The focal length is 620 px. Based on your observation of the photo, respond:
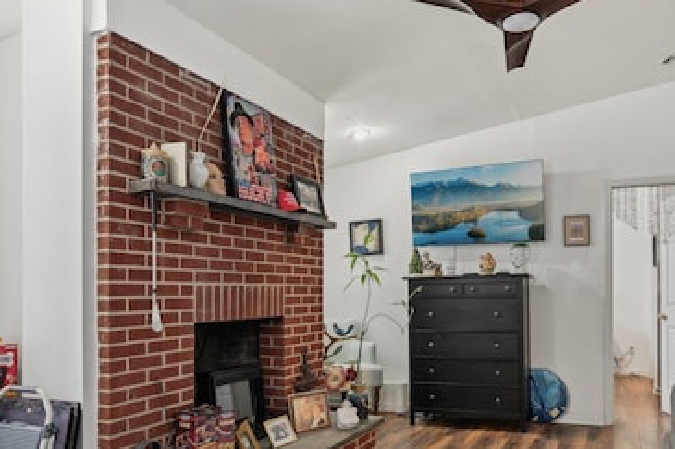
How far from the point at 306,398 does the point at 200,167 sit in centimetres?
159

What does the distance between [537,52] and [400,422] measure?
3.12 metres

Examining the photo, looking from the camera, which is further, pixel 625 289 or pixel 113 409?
pixel 625 289

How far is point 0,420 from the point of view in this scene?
259 cm

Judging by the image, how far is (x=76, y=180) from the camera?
2.60 metres

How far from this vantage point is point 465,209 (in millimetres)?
5437

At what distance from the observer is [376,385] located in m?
5.57

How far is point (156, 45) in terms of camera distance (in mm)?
2844

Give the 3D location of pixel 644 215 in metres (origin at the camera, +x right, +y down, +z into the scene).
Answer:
(3.60, -0.10, 7.17)

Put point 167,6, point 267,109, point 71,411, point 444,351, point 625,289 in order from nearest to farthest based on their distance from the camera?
1. point 71,411
2. point 167,6
3. point 267,109
4. point 444,351
5. point 625,289

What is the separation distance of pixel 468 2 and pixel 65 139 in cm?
172

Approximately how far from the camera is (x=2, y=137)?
10.3 ft

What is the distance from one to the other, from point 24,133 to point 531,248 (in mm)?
3995

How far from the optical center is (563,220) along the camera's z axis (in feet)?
17.1

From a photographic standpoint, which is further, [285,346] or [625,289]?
[625,289]

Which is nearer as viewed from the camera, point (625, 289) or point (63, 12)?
point (63, 12)

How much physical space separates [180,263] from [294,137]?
1415mm

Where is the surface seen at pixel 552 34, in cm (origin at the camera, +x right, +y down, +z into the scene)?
(129, -114, 373)

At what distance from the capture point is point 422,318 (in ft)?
16.6

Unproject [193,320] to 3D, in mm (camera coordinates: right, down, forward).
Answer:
(-677, 456, 2943)

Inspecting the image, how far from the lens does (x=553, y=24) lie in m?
3.59

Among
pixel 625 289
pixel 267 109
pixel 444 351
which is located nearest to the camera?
pixel 267 109

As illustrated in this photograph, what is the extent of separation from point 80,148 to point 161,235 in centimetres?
49
